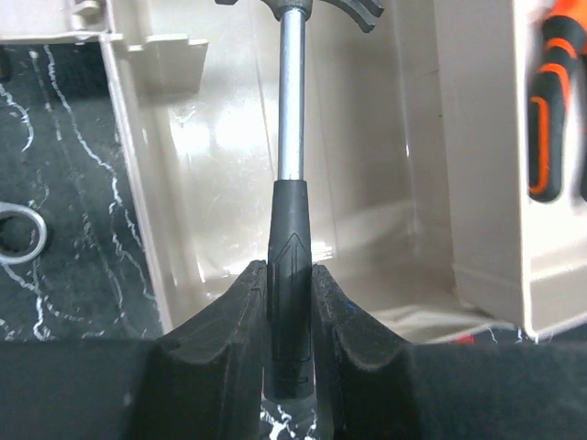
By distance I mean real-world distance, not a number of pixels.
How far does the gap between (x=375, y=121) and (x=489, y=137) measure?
158 mm

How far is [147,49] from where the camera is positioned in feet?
0.536

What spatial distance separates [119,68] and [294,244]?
10.0 centimetres

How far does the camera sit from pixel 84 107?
9.75 inches

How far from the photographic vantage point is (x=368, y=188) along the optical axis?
0.311 m

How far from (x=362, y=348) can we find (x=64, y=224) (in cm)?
24.0

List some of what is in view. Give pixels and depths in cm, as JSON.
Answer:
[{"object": "hammer", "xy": [289, 119], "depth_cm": 13.1}]

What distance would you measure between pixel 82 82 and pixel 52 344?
0.258m

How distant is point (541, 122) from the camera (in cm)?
17.8

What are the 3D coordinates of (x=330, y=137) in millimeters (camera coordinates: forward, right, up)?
(298, 28, 62)

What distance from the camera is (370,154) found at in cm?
30.9

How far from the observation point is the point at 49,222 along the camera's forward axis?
0.248 meters

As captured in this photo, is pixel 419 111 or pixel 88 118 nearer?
pixel 88 118

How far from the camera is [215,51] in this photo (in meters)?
0.265

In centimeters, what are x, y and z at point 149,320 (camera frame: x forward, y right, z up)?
(27.2, -9.9, -6.9)

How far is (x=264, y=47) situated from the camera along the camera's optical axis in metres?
0.274

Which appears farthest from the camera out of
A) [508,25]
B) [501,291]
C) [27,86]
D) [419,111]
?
[419,111]

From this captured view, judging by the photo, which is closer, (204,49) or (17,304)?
(204,49)
